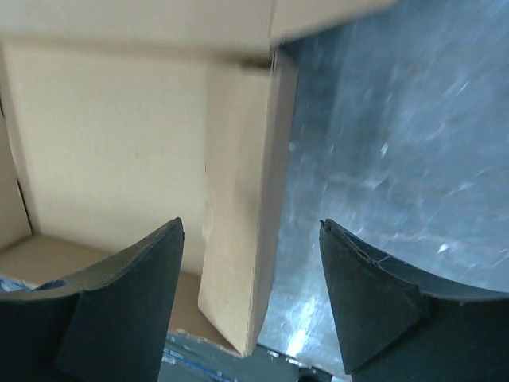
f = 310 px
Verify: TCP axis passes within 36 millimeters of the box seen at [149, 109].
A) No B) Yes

A

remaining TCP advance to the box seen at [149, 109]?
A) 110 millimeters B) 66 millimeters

A

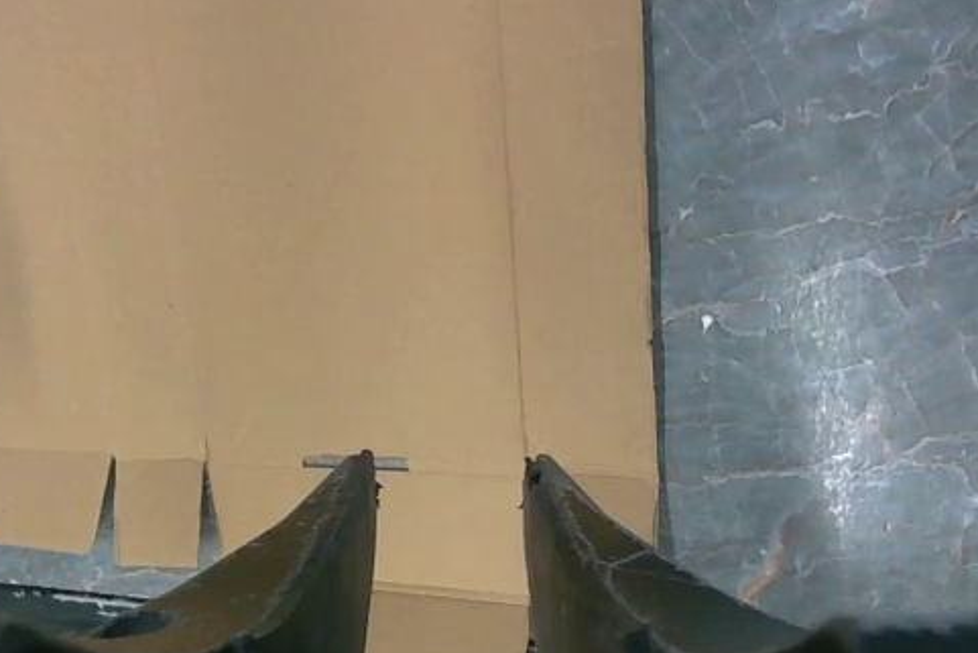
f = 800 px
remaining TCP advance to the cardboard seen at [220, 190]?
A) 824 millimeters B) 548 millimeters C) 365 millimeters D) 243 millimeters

D

